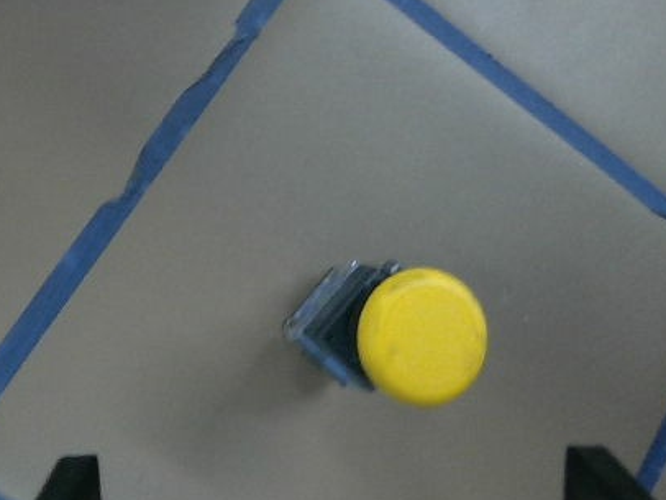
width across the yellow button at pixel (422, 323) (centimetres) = 4
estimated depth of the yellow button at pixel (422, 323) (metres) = 0.21
